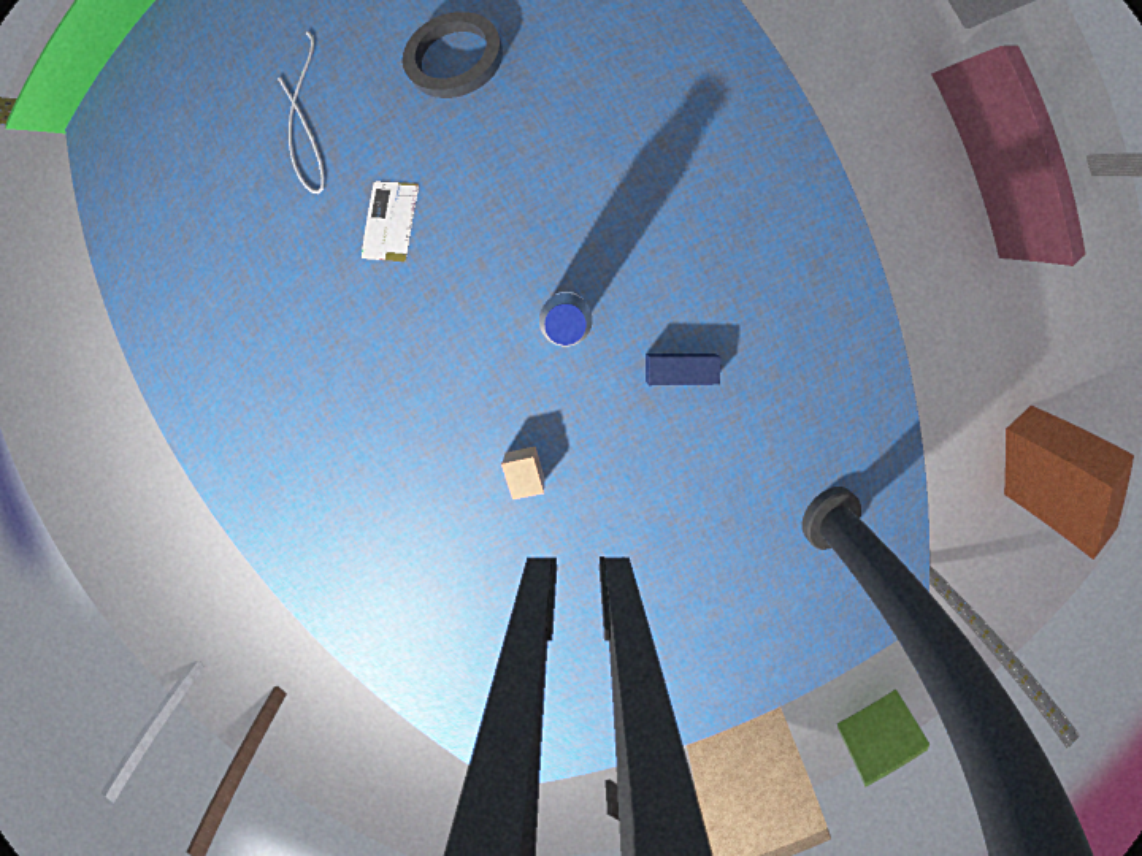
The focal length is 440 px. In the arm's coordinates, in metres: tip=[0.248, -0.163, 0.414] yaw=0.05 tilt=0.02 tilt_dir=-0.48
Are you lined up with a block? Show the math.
Block: pixel (682, 368)
Where the gripper would land: (572, 353)
Gap right in the image ~ 0.112 m
Gap up in the image ~ -0.011 m
Image right, in the arm's axes = (cos(yaw), sin(yaw)) = (cos(0.05), sin(0.05)) = (0.999, 0.050)
Image up, in the arm's axes = (-sin(yaw), cos(yaw)) = (-0.050, 0.999)
Move = gap right * image right + gap up * image up = 0.112 * (0.999, 0.050) + (-0.011) * (-0.050, 0.999) = (0.112, -0.005) m
Goal = tip + move = (0.248, -0.163) + (0.112, -0.005) = (0.360, -0.168) m
Distance to move = sqrt(0.112**2 + (-0.005)**2) = 0.112 m
Lined up (within 0.02 m)? 0.112 >= 0.02, so no
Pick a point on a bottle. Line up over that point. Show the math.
Bottle: pixel (565, 319)
Where the gripper would land: (572, 353)
Gap right in the image ~ -0.006 m
Gap up in the image ~ 0.047 m
Image right, in the arm's axes = (cos(yaw), sin(yaw)) = (cos(0.05), sin(0.05)) = (0.999, 0.050)
Image up, in the arm's axes = (-sin(yaw), cos(yaw)) = (-0.050, 0.999)
Move = gap right * image right + gap up * image up = -0.006 * (0.999, 0.050) + 0.047 * (-0.050, 0.999) = (-0.008, 0.047) m
Goal = tip + move = (0.248, -0.163) + (-0.008, 0.047) = (0.240, -0.116) m
Distance to move = sqrt((-0.008)**2 + 0.047**2) = 0.048 m
Lined up before the move (within 0.02 m)? 0.048 >= 0.02, so no
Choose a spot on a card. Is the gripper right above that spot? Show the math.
Card: pixel (389, 221)
Where the gripper would land: (572, 353)
Gap right in the image ~ -0.192 m
Gap up in the image ~ 0.152 m
Image right, in the arm's axes = (cos(yaw), sin(yaw)) = (cos(0.05), sin(0.05)) = (0.999, 0.050)
Image up, in the arm's axes = (-sin(yaw), cos(yaw)) = (-0.050, 0.999)
Move = gap right * image right + gap up * image up = -0.192 * (0.999, 0.050) + 0.152 * (-0.050, 0.999) = (-0.199, 0.142) m
Goal = tip + move = (0.248, -0.163) + (-0.199, 0.142) = (0.049, -0.021) m
Distance to move = sqrt((-0.199)**2 + 0.142**2) = 0.244 m
Lined up (within 0.02 m)? 0.244 >= 0.02, so no
